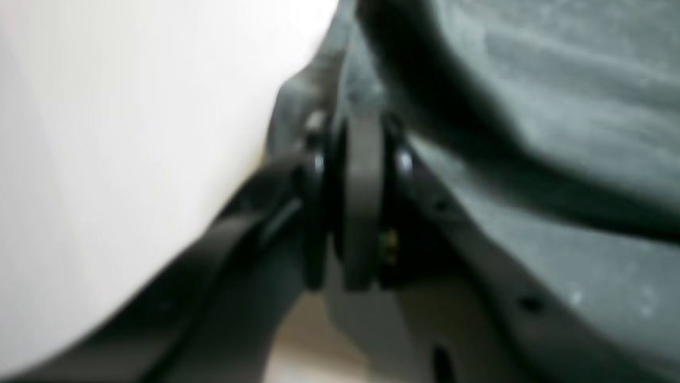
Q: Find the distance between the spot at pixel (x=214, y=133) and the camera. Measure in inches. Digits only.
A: 7.8
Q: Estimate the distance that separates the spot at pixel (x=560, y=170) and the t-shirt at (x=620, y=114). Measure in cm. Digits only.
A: 3.9
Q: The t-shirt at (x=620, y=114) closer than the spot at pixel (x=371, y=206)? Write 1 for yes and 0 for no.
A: 0
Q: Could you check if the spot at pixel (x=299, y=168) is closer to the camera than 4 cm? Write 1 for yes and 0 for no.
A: 0
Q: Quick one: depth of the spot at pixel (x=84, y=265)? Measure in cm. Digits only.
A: 19.6
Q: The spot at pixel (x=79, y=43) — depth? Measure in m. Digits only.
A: 0.202
